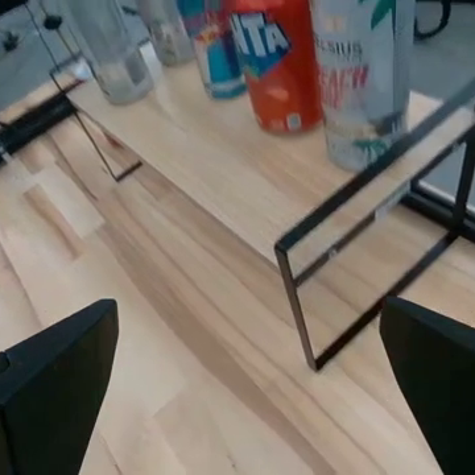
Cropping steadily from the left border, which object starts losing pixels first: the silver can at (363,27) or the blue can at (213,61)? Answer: the blue can
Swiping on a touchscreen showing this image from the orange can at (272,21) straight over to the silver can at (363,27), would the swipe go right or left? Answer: right
